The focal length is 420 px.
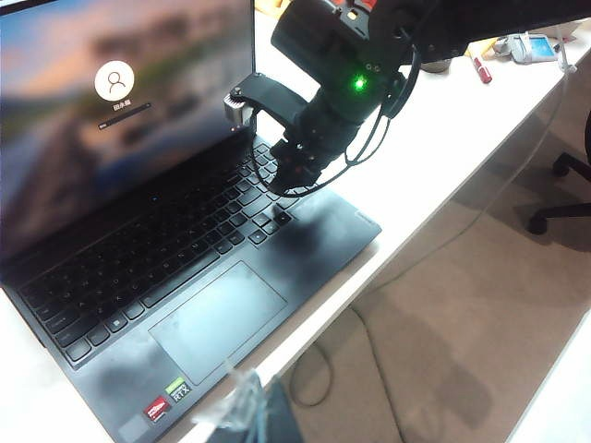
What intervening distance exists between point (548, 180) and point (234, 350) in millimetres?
1822

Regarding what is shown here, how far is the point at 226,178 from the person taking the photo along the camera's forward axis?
0.55 metres

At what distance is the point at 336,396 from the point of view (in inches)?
45.76

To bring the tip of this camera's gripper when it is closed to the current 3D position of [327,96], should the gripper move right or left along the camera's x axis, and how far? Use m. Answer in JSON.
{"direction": "right", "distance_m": 0.030}

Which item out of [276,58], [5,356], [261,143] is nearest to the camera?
[5,356]

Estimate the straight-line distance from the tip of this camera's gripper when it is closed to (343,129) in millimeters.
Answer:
325

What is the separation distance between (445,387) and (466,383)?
6.7cm

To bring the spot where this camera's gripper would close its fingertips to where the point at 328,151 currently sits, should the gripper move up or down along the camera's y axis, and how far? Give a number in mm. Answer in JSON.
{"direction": "up", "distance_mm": 108}

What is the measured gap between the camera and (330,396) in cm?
116.0

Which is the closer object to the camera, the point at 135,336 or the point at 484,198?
the point at 135,336

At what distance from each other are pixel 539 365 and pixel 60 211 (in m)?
1.36

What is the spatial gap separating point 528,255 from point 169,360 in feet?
4.89

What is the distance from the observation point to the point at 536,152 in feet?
6.32

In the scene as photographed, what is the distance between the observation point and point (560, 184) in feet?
5.93

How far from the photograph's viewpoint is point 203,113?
1.667 ft

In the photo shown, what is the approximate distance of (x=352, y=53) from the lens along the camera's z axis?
1.104 feet

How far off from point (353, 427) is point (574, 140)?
5.706ft

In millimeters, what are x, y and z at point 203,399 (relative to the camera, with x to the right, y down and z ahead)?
(-93, 164, 391)

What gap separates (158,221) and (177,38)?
20.3 centimetres

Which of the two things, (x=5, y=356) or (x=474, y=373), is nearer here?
(x=5, y=356)

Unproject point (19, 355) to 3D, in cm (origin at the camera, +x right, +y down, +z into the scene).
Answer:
(-27.4, 12.9, 40.6)

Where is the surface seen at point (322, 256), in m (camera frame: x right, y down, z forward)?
(0.023, 0.039, 0.490)

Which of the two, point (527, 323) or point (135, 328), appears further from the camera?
point (527, 323)

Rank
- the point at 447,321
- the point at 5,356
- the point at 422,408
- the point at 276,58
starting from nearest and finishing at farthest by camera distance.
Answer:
the point at 5,356
the point at 276,58
the point at 422,408
the point at 447,321

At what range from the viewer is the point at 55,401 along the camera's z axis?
38.4cm

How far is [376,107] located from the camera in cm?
36.8

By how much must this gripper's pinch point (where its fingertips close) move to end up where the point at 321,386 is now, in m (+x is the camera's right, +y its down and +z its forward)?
(0.060, 0.419, 1.078)
